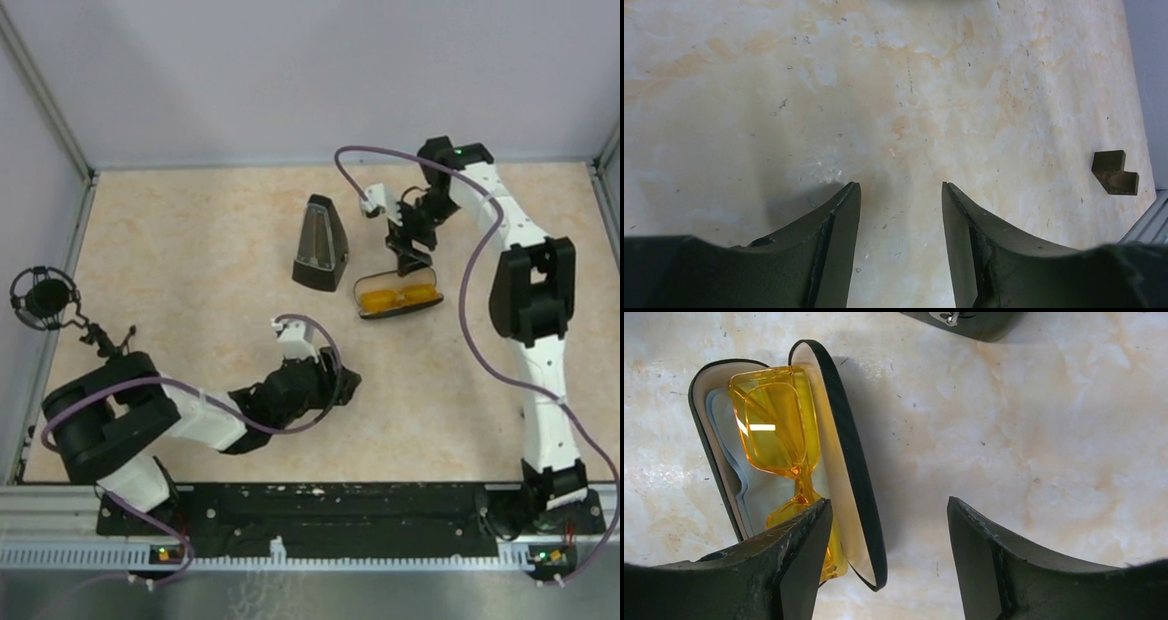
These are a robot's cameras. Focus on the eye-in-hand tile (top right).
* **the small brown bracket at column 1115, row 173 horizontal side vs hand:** right
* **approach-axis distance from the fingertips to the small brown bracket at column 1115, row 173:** 11.3 cm
